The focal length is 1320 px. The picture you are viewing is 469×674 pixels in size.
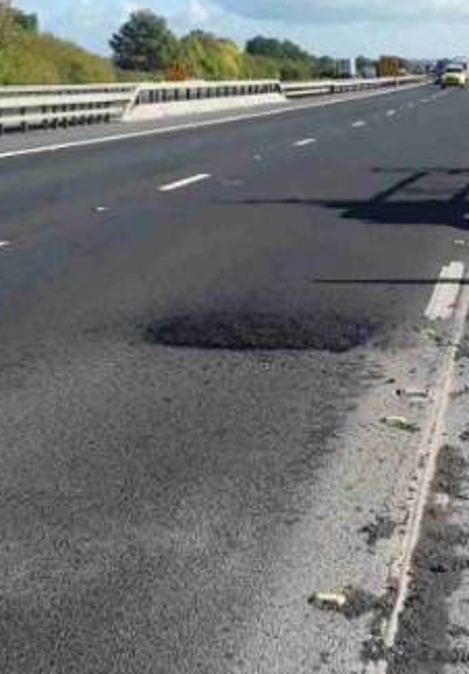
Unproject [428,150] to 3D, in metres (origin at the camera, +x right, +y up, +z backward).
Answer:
(3.69, 3.56, -24.92)

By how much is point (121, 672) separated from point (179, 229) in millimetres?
9635

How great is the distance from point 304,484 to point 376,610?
4.03 feet

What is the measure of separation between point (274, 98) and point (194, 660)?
58738 mm

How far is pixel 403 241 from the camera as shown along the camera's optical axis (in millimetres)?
12057

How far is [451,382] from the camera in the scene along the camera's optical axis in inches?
266

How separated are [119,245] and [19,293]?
2.47 meters

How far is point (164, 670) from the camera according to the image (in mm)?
3586

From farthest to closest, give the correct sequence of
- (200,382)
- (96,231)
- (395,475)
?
(96,231)
(200,382)
(395,475)

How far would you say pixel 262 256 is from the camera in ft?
36.5

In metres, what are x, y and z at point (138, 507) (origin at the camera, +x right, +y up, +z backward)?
(-0.35, -0.62, -4.87)

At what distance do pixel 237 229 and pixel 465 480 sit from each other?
26.3 feet

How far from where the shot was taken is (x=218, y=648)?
371cm

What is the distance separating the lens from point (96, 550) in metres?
4.45

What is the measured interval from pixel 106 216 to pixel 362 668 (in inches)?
428

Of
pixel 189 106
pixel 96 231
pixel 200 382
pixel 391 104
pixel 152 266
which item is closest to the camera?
pixel 200 382

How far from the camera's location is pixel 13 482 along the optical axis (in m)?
5.20

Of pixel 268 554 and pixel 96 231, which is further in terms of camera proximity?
pixel 96 231

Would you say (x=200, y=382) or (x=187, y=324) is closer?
(x=200, y=382)

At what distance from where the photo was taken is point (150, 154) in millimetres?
23996

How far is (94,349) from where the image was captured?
25.0 feet

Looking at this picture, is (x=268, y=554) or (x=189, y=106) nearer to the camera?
(x=268, y=554)

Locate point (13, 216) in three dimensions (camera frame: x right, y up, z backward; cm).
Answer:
(-234, 128, -1409)
